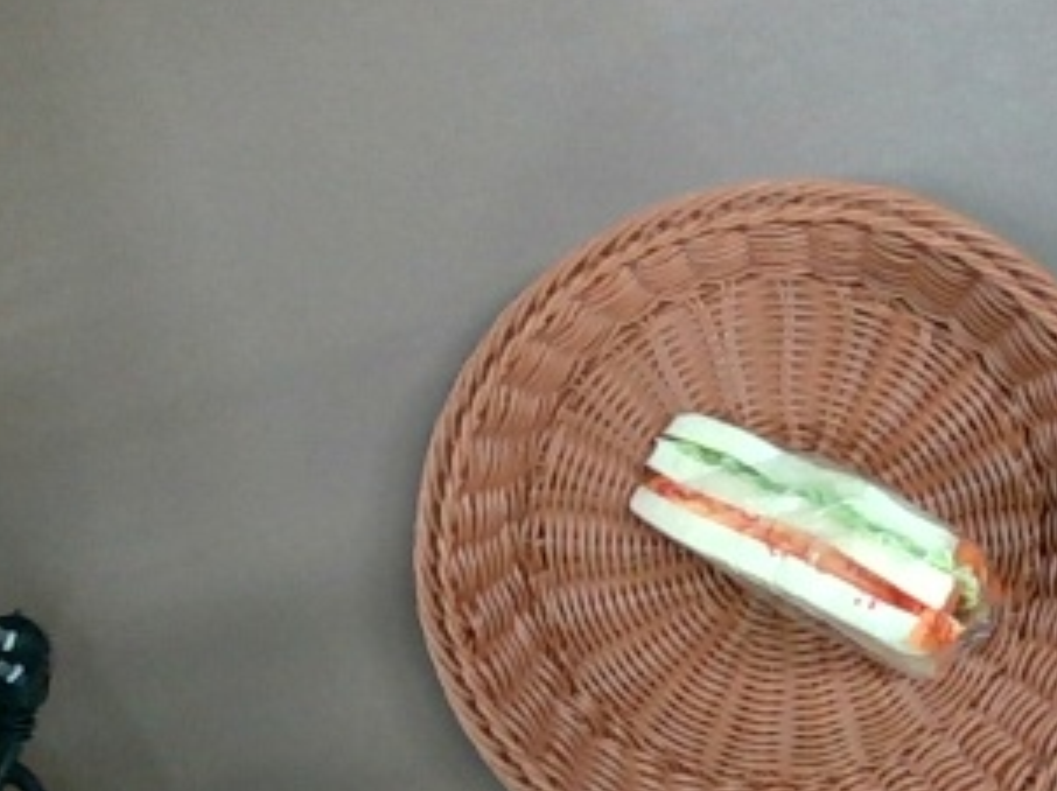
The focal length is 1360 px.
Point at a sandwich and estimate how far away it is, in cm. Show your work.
Pixel: (803, 530)
Opposite edges: (785, 601), (855, 476)
Apparent span = sqrt((855 - 785)^2 + (601 - 476)^2) = 143 px
Physical span ≈ 5.2 cm
Depth = focal length * physical span / apparent span = 1360 * 5.2 / 143 = 49.5 cm
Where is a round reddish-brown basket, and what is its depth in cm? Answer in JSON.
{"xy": [701, 740], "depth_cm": 58.7}
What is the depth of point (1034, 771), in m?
0.55
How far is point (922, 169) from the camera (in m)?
0.56
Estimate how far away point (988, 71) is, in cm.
55.0
